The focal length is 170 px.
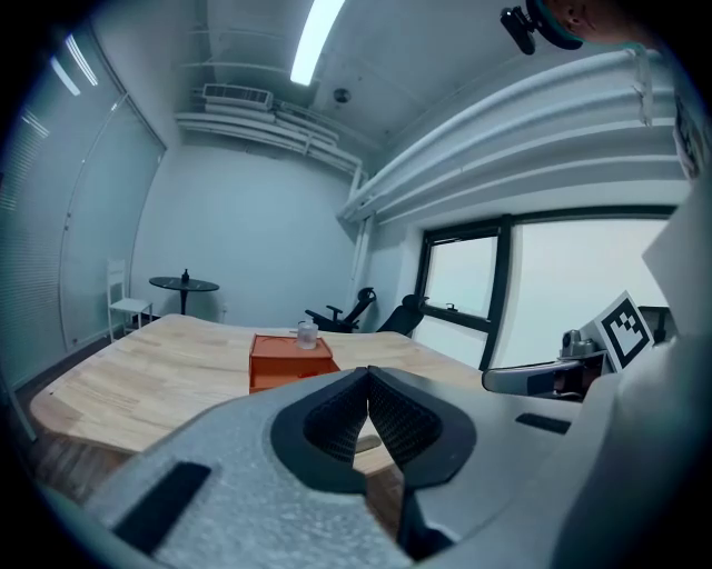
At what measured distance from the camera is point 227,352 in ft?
1.498

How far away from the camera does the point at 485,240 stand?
1248 millimetres

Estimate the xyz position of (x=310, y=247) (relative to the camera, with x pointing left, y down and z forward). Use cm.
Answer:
(70.2, -53.7, 232.3)

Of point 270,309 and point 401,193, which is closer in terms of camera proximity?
point 401,193

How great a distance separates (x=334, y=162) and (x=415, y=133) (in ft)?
3.801

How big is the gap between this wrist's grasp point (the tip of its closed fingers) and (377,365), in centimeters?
58.9

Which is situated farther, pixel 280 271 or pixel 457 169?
pixel 280 271

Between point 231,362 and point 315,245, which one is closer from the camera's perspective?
point 231,362

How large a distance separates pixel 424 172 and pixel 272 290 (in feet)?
7.209

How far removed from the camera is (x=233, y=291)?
74.56 inches

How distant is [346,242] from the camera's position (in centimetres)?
256.9

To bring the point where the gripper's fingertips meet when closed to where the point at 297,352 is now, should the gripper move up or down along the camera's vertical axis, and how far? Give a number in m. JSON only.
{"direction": "down", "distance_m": 0.150}

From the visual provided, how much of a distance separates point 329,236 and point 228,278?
1521 mm

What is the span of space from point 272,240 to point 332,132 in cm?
169.1

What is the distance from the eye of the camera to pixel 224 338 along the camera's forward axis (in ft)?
1.777

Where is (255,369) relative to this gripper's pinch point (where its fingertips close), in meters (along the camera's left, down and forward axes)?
(0.292, 0.178, 0.276)

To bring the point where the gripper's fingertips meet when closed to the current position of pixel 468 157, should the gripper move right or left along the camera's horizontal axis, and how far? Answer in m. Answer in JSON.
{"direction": "right", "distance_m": 0.722}

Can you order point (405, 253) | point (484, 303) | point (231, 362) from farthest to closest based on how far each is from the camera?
point (405, 253) → point (484, 303) → point (231, 362)

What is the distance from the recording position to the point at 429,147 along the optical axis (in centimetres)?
88.2

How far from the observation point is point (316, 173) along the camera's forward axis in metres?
2.261

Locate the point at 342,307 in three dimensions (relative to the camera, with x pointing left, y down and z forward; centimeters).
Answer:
(28.1, 35.5, 260.4)

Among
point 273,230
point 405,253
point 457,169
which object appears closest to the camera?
point 457,169

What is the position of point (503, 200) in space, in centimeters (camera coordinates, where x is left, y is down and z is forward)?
(-100.0, -58.9, 89.0)

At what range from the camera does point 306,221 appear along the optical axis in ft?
7.431

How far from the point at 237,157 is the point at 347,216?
185.1cm

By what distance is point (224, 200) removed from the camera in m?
1.713

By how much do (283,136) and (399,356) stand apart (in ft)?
9.039
